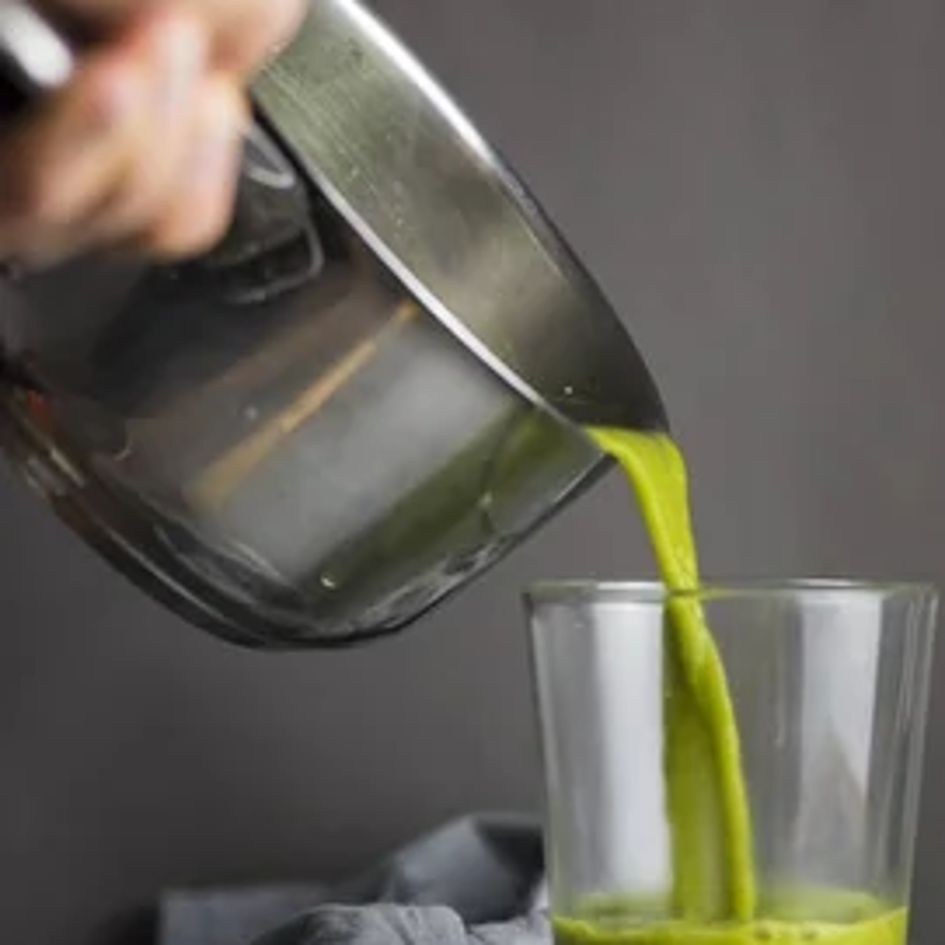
Need to know how long the glass rim at pixel (723, 591) is before moving on.
Answer: approximately 8.2 centimeters
The glass rim at pixel (723, 591) is how far from the green matcha drink in glass at pixel (727, 911)?
Answer: approximately 6.4 centimeters
How far into the scene is the glass rim at pixel (723, 591), counting from the camera?
Answer: approximately 77.6 centimeters
